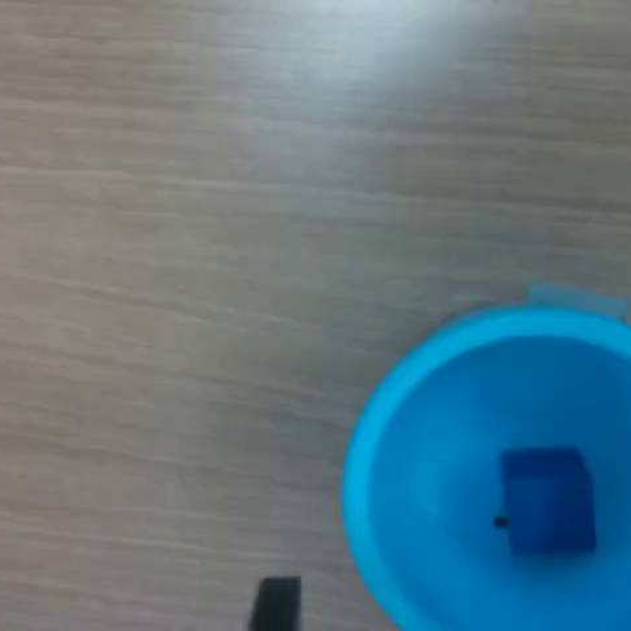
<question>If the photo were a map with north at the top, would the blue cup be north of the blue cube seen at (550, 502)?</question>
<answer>yes</answer>
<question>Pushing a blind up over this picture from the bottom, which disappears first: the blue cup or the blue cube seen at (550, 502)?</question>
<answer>the blue cube</answer>
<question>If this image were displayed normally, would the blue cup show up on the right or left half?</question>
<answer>right</answer>
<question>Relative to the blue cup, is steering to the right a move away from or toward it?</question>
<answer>toward</answer>
